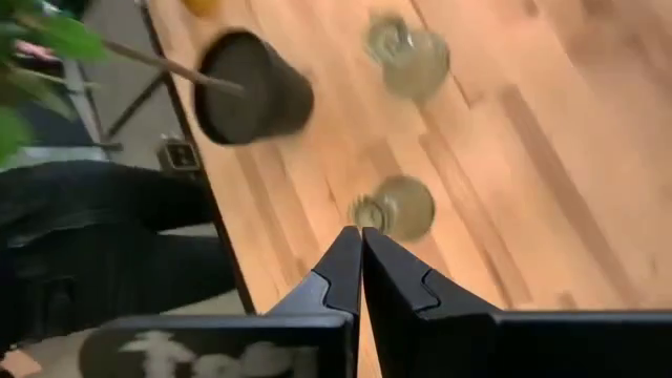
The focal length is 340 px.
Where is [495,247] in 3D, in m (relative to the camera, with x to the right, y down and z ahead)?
(0.145, 0.055, 0.303)

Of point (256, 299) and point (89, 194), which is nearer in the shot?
point (256, 299)

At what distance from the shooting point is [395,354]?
7.3 cm

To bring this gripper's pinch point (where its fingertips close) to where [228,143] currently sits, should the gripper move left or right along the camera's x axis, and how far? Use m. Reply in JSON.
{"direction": "left", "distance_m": 0.129}

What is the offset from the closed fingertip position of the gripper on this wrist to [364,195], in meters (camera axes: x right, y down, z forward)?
(0.024, -0.007, 0.268)

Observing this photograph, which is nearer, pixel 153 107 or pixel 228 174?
pixel 228 174

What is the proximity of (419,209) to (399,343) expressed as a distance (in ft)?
0.91

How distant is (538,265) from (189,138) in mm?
485

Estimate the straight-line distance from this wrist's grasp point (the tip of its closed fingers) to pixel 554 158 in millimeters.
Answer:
246

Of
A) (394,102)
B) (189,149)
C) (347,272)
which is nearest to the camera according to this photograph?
(347,272)

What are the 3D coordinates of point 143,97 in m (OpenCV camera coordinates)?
(-1.031, -0.479, 1.825)

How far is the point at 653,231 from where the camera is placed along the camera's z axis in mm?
246

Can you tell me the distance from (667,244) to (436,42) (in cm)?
24.5

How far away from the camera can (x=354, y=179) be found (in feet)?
1.26

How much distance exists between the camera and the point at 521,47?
0.963ft

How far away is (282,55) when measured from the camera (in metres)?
0.44

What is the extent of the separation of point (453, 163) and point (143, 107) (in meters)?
1.93

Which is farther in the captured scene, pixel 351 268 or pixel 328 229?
pixel 328 229

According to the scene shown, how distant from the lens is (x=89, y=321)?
22.84 inches

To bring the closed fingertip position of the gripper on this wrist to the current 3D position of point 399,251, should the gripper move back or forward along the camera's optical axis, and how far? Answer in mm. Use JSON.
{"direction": "back", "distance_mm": 24}

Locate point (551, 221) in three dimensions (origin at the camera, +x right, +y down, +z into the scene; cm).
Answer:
(18.1, 3.0, 28.0)

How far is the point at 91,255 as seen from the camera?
0.61 metres

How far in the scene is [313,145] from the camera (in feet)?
1.36

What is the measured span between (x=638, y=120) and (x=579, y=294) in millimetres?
141

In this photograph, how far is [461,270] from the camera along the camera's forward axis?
318mm

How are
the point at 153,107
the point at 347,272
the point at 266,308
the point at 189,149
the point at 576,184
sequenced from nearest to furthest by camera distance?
the point at 347,272, the point at 576,184, the point at 266,308, the point at 189,149, the point at 153,107

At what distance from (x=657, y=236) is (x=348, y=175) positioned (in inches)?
10.54
